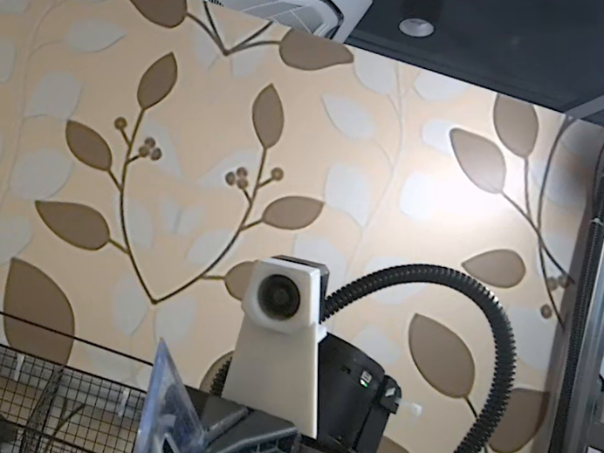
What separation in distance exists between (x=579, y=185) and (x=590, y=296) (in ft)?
0.483

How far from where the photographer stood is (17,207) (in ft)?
2.384

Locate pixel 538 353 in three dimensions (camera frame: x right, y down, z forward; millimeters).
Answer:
(298, 160, 900)

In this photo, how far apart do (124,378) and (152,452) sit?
670 mm

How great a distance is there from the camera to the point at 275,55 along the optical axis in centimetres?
83.8

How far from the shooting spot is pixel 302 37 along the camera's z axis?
2.792ft

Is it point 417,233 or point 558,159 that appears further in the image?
point 558,159

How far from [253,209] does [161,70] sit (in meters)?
0.223

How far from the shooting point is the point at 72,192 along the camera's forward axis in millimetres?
748

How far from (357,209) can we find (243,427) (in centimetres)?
58.3

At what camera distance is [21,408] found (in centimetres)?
67.7

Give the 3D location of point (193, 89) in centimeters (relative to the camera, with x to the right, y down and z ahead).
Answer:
(-15.6, -17.9, 80.3)

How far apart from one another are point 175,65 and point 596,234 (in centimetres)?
60.2

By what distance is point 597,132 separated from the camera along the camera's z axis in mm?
955

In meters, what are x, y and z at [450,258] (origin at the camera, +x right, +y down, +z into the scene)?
(0.186, 0.041, 0.879)

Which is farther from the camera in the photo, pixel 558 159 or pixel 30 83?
pixel 558 159

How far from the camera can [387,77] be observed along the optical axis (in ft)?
2.881

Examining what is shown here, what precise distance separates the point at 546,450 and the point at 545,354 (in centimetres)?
11.6

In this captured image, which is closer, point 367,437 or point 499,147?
point 367,437

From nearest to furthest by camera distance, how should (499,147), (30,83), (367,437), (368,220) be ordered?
1. (367,437)
2. (30,83)
3. (368,220)
4. (499,147)

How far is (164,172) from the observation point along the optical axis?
0.784 m

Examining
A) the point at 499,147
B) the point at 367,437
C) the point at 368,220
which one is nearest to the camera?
the point at 367,437

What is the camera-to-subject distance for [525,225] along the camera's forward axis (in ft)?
2.993
